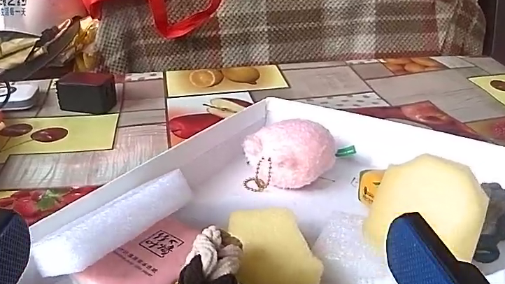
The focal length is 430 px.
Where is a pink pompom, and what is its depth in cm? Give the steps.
Location: (291, 152)
Edge pixels: (254, 174), (329, 131)
Size in pixels = sqrt((329 - 254)^2 + (174 - 131)^2) = 86 px
Physical size: about 6.6 cm
Distance = focal length * physical size / size in pixels = 430 * 6.6 / 86 = 33.0 cm
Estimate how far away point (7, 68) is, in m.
0.734
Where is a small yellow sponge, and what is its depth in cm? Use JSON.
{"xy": [270, 250], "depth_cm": 20.9}
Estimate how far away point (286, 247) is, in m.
0.210
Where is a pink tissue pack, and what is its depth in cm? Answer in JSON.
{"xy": [137, 264], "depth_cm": 20.1}
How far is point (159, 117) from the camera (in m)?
0.472
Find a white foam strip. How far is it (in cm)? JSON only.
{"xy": [116, 222], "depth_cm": 20.0}
